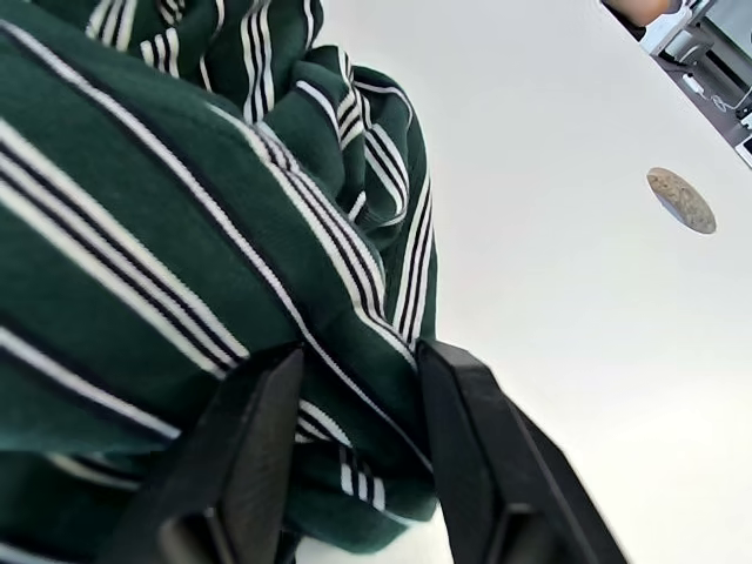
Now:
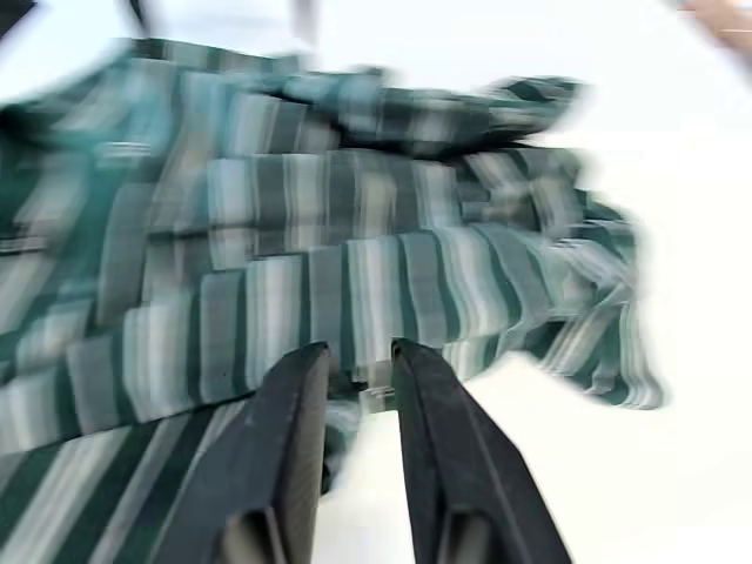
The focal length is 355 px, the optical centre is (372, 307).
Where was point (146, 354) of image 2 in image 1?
out of view
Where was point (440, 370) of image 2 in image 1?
on the gripper
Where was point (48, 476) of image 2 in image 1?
out of view
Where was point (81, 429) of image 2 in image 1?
out of view
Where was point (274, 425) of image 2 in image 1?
on the gripper
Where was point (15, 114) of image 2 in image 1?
out of view
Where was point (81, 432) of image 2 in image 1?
out of view
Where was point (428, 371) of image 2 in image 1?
on the gripper
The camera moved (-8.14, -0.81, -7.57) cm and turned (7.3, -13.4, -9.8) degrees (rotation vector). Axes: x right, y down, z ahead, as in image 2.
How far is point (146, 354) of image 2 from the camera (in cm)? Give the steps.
Match in image 1: out of view, so can't triangulate
Depth by eye ≈ 12.6 cm
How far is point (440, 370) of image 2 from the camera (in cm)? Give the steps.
Match in image 1: it moves with the camera, so can't triangulate
Depth by eye ≈ 7.8 cm
